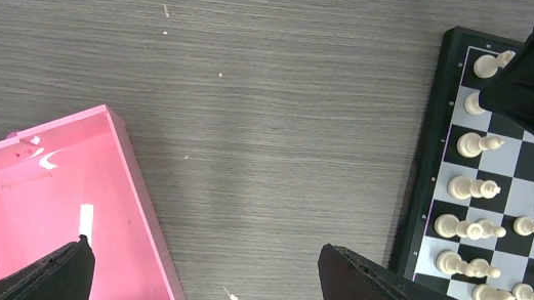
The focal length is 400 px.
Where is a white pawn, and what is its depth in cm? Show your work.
Position in the image: (473, 144)
Endpoints: (457, 144), (502, 144)
Size in the image = 502 - 457 = 45 px
Actual size ≈ 3.4 cm
Depth = focal length × actual size / size in the image = 400 × 3.4 / 45 = 30.2 cm
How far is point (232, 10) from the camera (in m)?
0.327
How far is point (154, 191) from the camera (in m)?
0.334
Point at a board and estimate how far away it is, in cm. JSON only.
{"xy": [514, 165], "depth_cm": 33.1}
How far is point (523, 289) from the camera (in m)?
0.335
